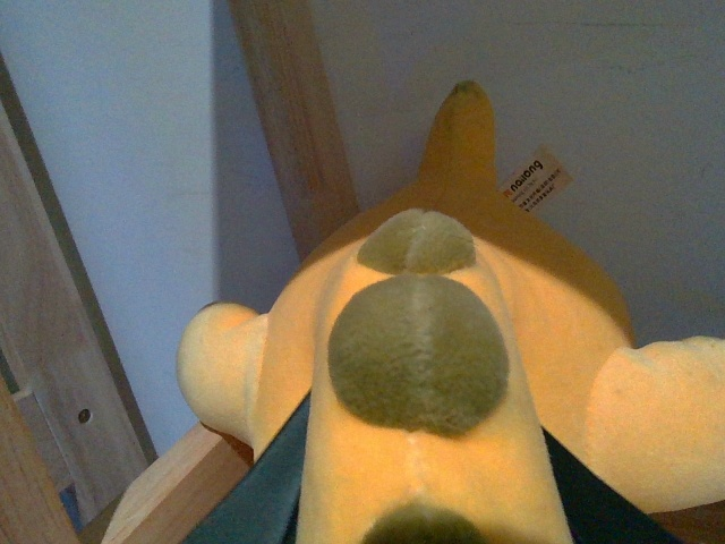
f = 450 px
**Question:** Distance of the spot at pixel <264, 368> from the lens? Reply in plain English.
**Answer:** The depth is 4.8 inches.

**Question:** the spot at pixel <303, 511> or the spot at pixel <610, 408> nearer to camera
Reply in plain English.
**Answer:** The spot at pixel <303, 511>, I think.

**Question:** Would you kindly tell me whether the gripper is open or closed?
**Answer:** I'm sorry, but the gripper's jaws can't be made out clearly enough to tell.

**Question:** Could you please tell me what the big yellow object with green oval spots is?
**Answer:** A plush toy

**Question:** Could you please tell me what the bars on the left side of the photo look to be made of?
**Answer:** Wood

